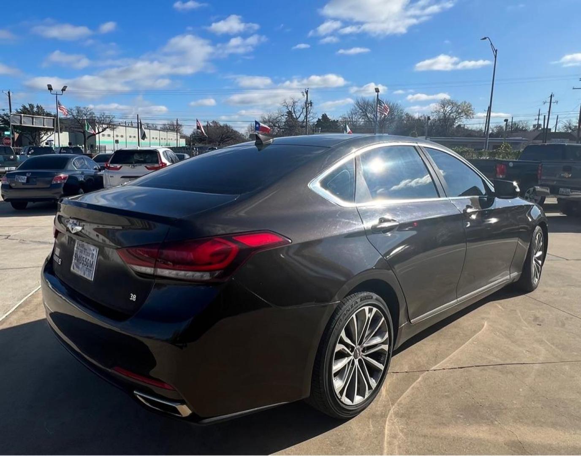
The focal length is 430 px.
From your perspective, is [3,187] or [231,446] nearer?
[231,446]

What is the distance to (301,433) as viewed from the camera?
248cm

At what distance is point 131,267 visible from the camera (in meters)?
2.11

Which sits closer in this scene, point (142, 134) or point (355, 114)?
point (142, 134)

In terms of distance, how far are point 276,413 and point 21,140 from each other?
3071 inches

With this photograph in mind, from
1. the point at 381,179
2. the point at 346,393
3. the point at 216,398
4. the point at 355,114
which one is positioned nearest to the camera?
the point at 216,398

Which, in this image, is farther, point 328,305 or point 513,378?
point 513,378

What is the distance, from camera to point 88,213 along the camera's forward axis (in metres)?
2.40

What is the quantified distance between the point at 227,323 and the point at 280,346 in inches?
12.9

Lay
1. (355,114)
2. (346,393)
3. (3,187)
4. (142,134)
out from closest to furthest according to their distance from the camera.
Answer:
(346,393), (3,187), (142,134), (355,114)

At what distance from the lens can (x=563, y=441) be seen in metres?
2.43

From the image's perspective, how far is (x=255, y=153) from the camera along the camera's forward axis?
3146 millimetres

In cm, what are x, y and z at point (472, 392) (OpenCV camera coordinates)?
(122, 110, 291)

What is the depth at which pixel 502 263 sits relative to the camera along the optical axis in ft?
13.5

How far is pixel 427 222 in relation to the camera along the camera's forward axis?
3.08 metres

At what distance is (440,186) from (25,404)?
3.30m

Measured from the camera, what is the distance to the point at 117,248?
218 cm

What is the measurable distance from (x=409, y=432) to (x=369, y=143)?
6.18ft

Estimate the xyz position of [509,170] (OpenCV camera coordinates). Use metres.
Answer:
(5.97, -1.56, 11.87)

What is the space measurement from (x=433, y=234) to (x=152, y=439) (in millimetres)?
2227

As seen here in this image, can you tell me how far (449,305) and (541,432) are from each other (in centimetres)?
110

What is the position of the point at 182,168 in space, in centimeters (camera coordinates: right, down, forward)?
(-80, -44, 322)

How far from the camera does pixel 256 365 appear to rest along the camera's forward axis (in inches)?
81.9
